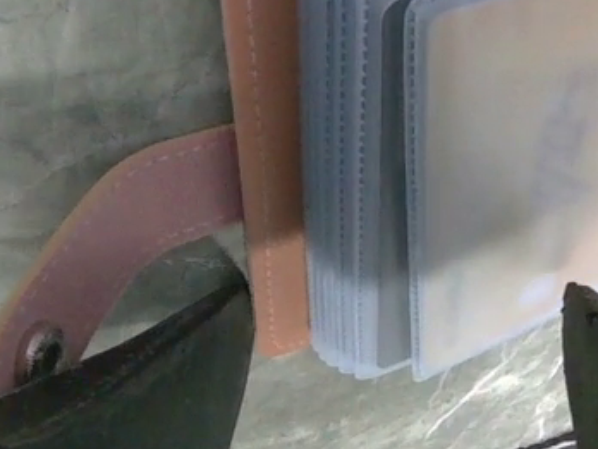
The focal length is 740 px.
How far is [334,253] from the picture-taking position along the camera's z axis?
0.131m

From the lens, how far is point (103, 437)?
0.294 feet

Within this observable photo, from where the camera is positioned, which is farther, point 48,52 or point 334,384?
point 334,384

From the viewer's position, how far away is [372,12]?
0.095 m

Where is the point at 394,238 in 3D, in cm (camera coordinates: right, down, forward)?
(1.7, 0.2, 12.6)

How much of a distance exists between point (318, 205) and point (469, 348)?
0.054 metres

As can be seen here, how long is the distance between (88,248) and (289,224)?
1.31 inches

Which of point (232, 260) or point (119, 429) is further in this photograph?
point (232, 260)

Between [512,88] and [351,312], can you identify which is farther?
[351,312]

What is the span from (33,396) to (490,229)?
78mm

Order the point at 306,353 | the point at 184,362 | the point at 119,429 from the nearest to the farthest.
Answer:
the point at 119,429 < the point at 184,362 < the point at 306,353

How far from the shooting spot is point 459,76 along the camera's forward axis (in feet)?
0.342

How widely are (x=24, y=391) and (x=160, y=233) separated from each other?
0.040 meters

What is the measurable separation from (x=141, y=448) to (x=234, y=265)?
5.4 cm

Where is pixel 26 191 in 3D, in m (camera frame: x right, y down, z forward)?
(-0.041, -0.005, 0.124)

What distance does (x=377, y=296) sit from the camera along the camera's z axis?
0.448 feet

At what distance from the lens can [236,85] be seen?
0.114 m

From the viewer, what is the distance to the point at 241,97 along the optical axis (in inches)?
4.56

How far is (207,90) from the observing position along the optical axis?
119 millimetres

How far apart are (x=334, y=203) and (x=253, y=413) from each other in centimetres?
8.3

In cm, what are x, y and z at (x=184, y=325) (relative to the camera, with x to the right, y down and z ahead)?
(-1.7, 1.6, 12.1)

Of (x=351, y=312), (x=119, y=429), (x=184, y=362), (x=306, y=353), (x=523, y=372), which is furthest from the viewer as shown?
(x=523, y=372)

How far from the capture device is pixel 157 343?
113mm
